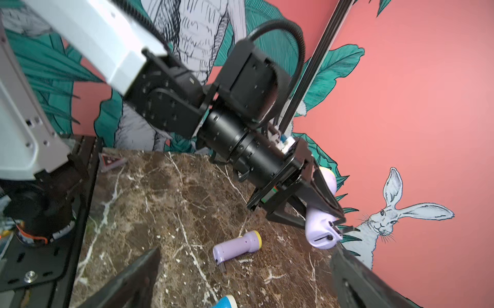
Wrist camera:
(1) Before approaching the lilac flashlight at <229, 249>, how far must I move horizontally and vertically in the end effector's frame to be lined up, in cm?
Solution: 3.8 centimeters to the left, 26.5 centimeters down
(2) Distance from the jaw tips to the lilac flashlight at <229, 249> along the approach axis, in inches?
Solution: about 8.1 inches
